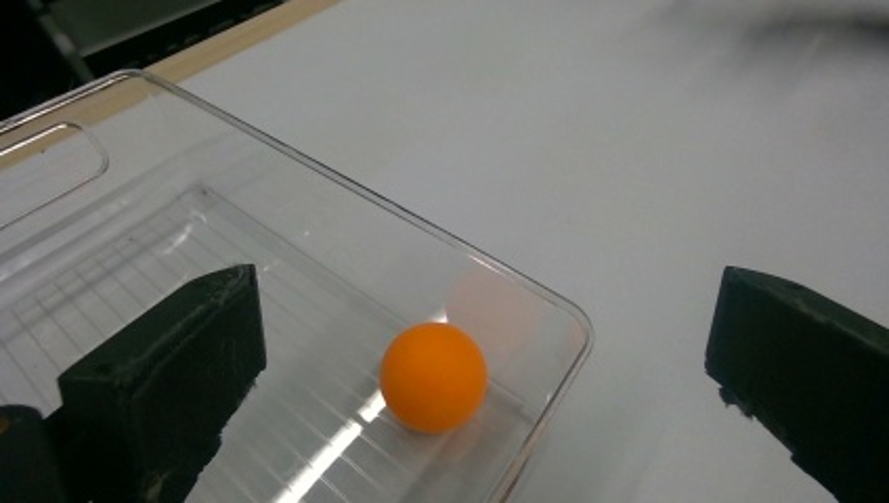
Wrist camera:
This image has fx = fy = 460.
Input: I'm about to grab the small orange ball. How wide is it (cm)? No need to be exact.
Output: roughly 4 centimetres
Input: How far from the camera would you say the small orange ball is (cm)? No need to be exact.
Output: It's roughly 16 centimetres from the lens.
